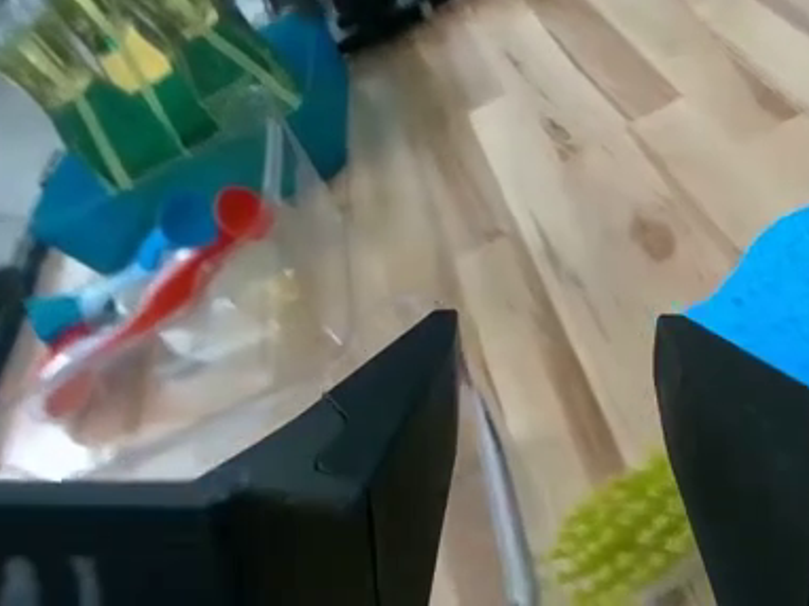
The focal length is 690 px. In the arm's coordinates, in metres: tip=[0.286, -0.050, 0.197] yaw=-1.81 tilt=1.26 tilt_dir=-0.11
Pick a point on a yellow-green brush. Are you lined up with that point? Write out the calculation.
Yellow-green brush: pixel (625, 541)
Spot straight below the gripper: below the picture
Gap right in the picture ≈ -0.027 m
Gap up in the picture ≈ 0.041 m
Picture right, in the arm's axes = (cos(yaw), sin(yaw)) = (cos(-1.81), sin(-1.81)) = (-0.237, -0.972)
Picture up, in the arm's axes = (-sin(yaw), cos(yaw)) = (0.972, -0.237)
Move = gap right × picture right + gap up × picture up = -0.027 × (-0.237, -0.972) + 0.041 × (0.972, -0.237) = (0.046, 0.017) m
Goal = tip + move = (0.286, -0.050) + (0.046, 0.017) = (0.332, -0.033) m
Distance to move = √(0.046² + 0.017²) = 0.049 m
Lined up (within 0.02 m)? 0.049 ≥ 0.02, so no
